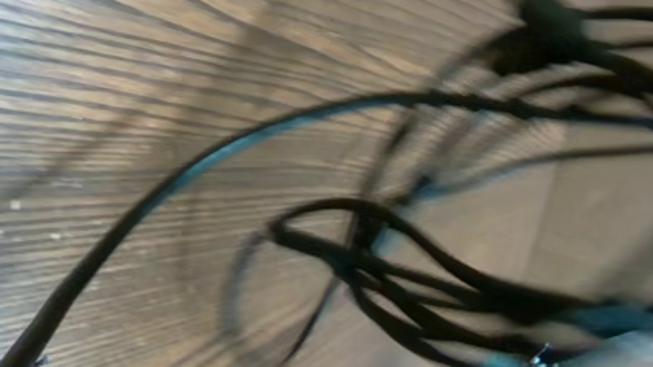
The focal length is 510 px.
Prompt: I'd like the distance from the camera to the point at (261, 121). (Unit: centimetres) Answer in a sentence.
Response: The depth is 24.9 cm.

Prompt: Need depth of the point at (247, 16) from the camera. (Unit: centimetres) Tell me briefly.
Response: Maybe 22.4 cm.

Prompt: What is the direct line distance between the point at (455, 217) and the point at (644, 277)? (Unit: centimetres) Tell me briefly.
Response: Approximately 50.0 cm.

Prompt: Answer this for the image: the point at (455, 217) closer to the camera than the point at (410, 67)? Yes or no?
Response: No

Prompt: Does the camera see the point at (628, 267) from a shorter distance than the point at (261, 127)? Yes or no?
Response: No

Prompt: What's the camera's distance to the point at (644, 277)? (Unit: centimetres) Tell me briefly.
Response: Close to 84.2 cm.

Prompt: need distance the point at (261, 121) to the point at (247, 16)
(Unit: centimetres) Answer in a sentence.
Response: I get 5.0 cm.

